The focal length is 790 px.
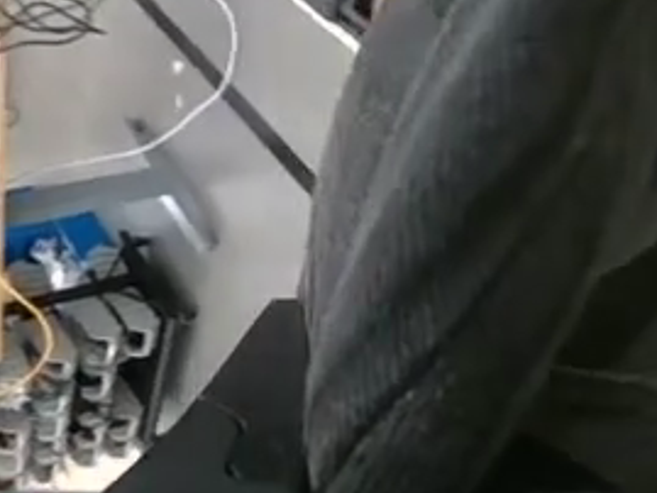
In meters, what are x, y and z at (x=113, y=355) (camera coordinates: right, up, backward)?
(-0.815, -0.409, -2.932)

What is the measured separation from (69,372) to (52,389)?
0.096 meters

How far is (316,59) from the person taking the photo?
209.8 cm

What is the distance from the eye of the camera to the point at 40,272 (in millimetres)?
3108

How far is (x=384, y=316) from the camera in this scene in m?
0.071

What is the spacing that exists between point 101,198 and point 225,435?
2875mm

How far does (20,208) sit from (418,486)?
275.1 centimetres

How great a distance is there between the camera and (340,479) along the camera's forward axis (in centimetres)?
6.9

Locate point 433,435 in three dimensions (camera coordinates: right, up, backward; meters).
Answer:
(0.009, -0.016, -0.070)

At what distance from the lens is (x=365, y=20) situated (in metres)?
0.586

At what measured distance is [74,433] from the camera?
3.185 meters

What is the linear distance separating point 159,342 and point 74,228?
24.90 inches

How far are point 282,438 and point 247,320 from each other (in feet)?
8.859

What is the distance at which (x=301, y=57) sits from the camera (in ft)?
7.039

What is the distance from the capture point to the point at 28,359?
2.617 m

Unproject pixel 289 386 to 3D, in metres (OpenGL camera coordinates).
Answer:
(-0.004, -0.014, -0.078)

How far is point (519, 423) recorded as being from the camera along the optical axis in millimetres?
71
